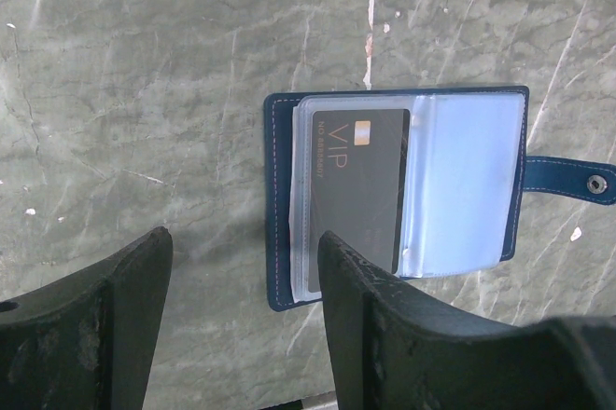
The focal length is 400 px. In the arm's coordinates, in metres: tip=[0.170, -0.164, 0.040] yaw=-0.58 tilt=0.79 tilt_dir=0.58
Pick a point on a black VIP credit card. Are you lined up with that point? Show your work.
Black VIP credit card: at (358, 137)
Spot straight below the gripper: (218, 214)
Offset right in the picture: about 0.063 m
Offset up in the picture: about 0.034 m
Picture right, in the arm's axes = (cos(yaw), sin(yaw)) = (cos(-0.58), sin(-0.58)) = (0.836, -0.548)
Picture up, in the arm's axes = (-sin(yaw), cos(yaw)) = (0.548, 0.836)
Move = offset right * picture right + offset up * picture up = 0.063 * (0.836, -0.548) + 0.034 * (0.548, 0.836) = (0.071, -0.006) m
Target = tip + move = (0.170, -0.164) + (0.071, -0.006) = (0.241, -0.170) m
Distance to move = sqrt(0.071^2 + (-0.006)^2) = 0.071 m
Lined up (within 0.02 m)? 0.071 >= 0.02, so no
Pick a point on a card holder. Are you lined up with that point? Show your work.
Card holder: at (586, 181)
Spot straight below the gripper: (218, 214)
Offset right in the picture: about 0.192 m
Offset up in the picture: about 0.011 m
Picture right, in the arm's axes = (cos(yaw), sin(yaw)) = (cos(-0.58), sin(-0.58)) = (0.836, -0.548)
Picture up, in the arm's axes = (-sin(yaw), cos(yaw)) = (0.548, 0.836)
Move = offset right * picture right + offset up * picture up = 0.192 * (0.836, -0.548) + 0.011 * (0.548, 0.836) = (0.167, -0.096) m
Target = tip + move = (0.170, -0.164) + (0.167, -0.096) = (0.337, -0.260) m
Distance to move = sqrt(0.167^2 + (-0.096)^2) = 0.193 m
Lined up (within 0.02 m)? 0.193 >= 0.02, so no
